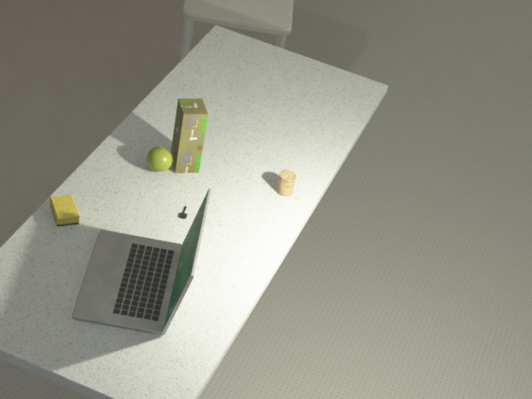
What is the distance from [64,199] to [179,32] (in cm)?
231.0

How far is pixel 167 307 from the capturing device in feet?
9.012

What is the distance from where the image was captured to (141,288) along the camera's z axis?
9.138 feet

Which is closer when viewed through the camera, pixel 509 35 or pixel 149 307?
pixel 149 307

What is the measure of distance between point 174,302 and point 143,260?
0.788 feet

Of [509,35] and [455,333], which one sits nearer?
[455,333]

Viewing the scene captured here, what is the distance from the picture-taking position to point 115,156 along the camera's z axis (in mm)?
3205

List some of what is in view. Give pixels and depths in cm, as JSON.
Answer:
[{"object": "box", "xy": [189, 135], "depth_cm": 311.4}, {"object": "laptop", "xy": [139, 278], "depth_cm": 280.9}]

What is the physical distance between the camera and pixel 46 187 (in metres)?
4.134

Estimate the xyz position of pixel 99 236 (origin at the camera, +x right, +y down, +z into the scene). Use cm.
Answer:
(-43.4, 9.6, 291.0)

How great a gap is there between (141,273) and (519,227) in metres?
2.069

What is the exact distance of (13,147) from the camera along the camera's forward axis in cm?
428.7

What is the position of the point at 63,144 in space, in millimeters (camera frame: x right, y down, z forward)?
(-788, -215, 4354)

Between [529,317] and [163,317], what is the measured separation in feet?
5.781

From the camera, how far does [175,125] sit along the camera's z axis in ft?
10.370

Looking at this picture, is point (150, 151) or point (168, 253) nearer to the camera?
point (168, 253)

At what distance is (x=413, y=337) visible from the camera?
383.1 centimetres

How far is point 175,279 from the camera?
110.01 inches
